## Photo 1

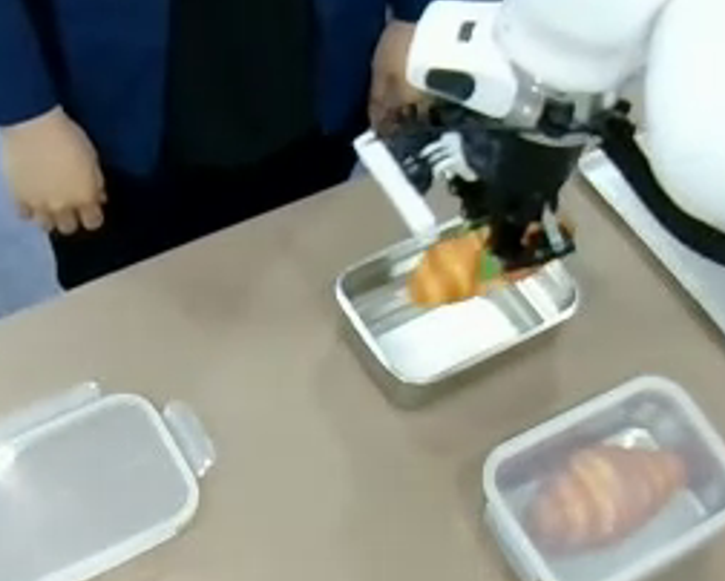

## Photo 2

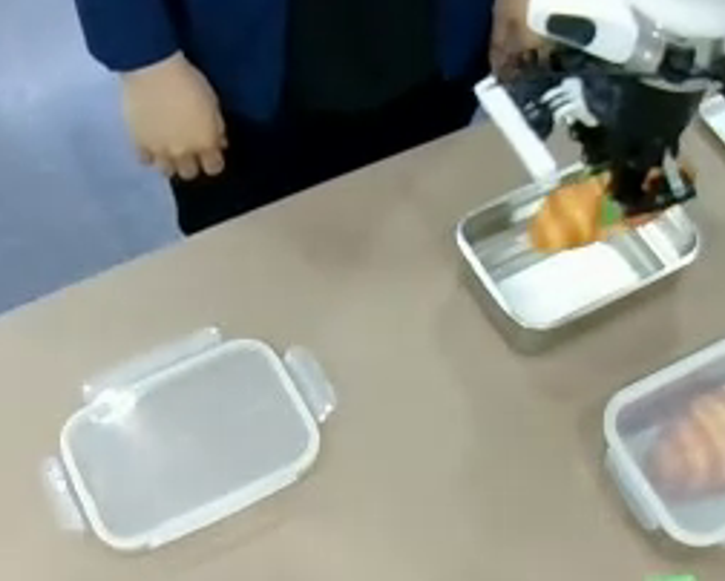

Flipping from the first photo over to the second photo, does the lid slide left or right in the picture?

right

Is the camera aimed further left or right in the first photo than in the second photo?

right

